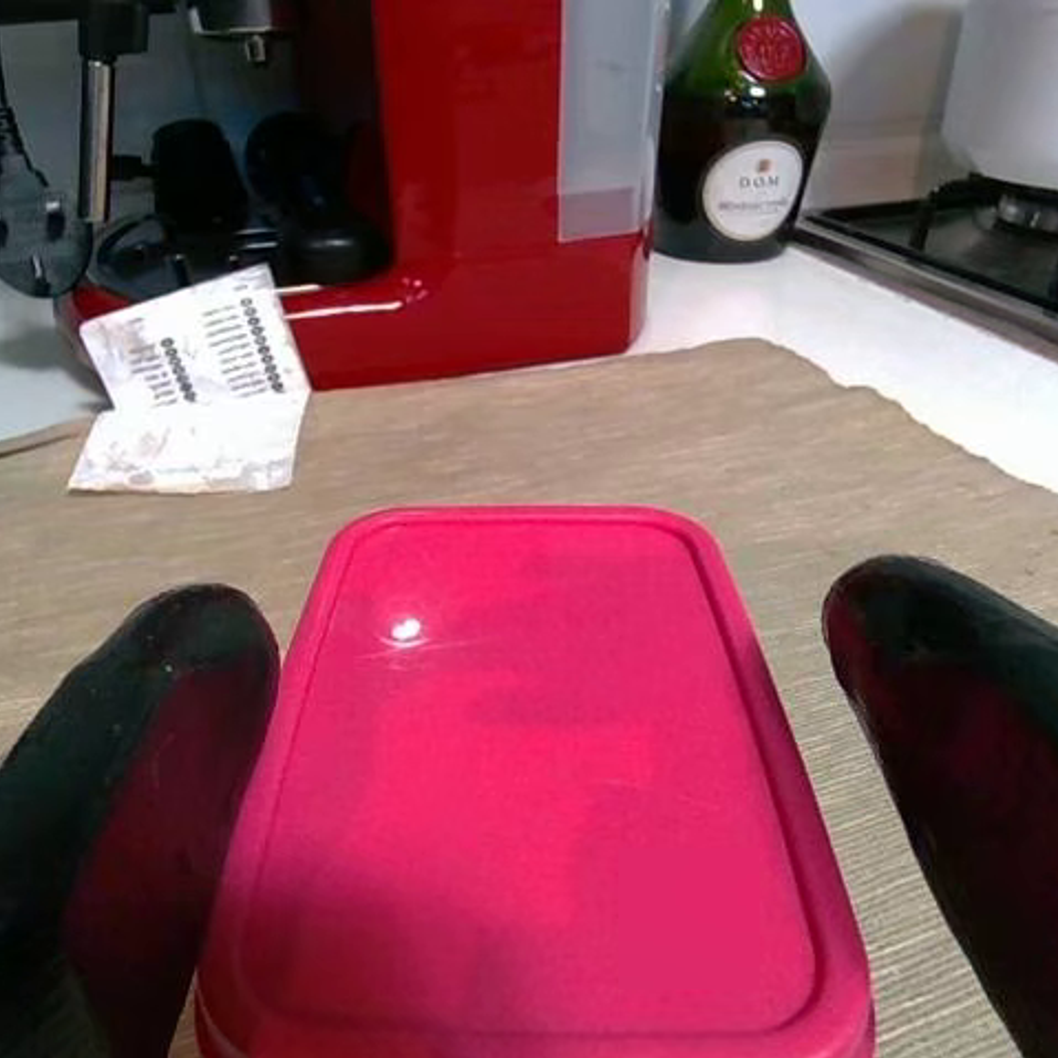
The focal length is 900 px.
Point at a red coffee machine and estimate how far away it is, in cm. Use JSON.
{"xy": [484, 177], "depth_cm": 34.5}
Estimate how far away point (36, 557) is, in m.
0.27
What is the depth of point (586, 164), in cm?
35.8
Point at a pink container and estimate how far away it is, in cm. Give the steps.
Position in the image: (529, 838)
Opposite edges: (255, 784), (807, 784)
Size in pixels = 807 - 255 = 552 px
True size ≈ 5.8 cm
Depth = focal length × true size / size in pixels = 900 × 5.8 / 552 = 9.5 cm
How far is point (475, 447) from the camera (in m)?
0.33
